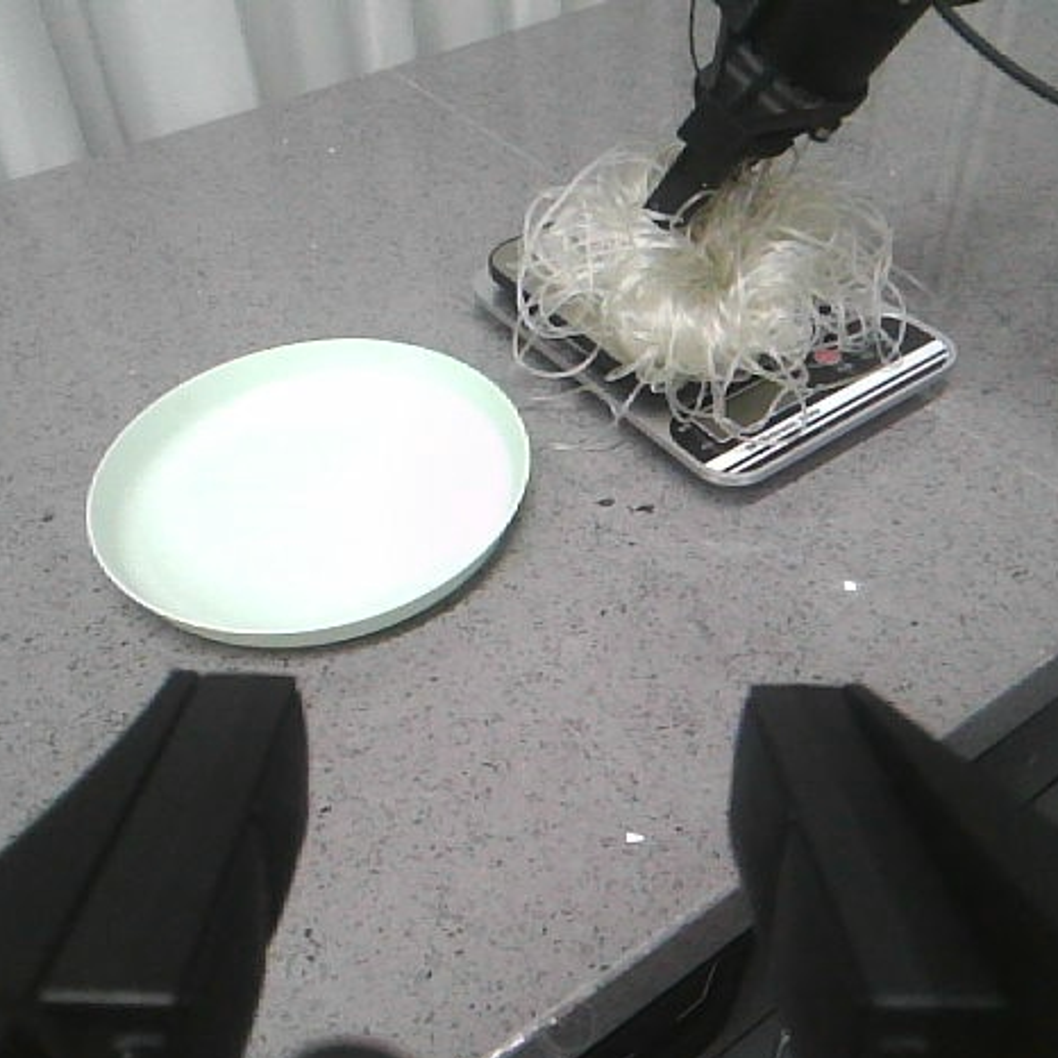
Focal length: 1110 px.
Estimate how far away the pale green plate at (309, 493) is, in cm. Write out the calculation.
Actual span ≈ 17.9 cm
Edge pixels: (88, 530), (527, 457)
Apparent span = √((527 - 88)² + (530 - 457)²) = 445 px
Distance from the camera = focal length · actual span / apparent span = 1110 · 17.9 / 445 = 44.6 cm
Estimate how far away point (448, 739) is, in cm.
38.9
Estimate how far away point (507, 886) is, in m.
0.348
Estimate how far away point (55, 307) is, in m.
0.612
